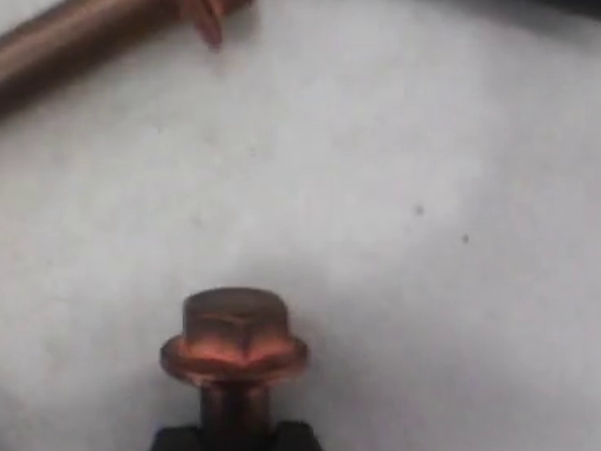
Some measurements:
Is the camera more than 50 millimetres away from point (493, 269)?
Yep
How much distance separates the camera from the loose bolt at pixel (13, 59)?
Roughly 100 millimetres
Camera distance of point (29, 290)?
Roughly 112 millimetres
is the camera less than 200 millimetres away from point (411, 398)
Yep
